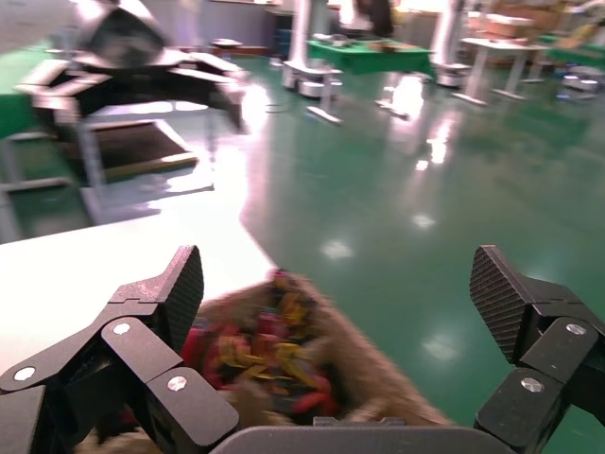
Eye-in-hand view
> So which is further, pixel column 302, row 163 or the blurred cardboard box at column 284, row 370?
pixel column 302, row 163
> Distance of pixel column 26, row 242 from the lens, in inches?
37.9 inches
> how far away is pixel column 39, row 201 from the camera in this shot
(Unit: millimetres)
2202 millimetres
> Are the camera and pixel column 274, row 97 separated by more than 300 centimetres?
yes
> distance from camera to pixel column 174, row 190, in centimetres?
177.9 centimetres
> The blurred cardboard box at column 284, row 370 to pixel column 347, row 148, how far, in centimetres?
308.6 centimetres
